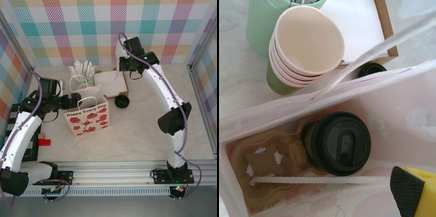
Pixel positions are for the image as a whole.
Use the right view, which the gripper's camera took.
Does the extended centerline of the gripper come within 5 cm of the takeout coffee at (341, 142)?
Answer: nope
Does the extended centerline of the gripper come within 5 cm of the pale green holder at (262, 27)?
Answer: nope
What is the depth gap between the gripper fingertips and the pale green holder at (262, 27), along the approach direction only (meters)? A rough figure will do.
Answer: about 0.23 m
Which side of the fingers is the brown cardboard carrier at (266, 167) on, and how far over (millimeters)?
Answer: left by 57 mm
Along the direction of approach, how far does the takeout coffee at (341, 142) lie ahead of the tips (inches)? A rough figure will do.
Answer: about 5 in
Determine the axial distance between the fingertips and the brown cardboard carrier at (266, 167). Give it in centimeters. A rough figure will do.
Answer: about 15 cm
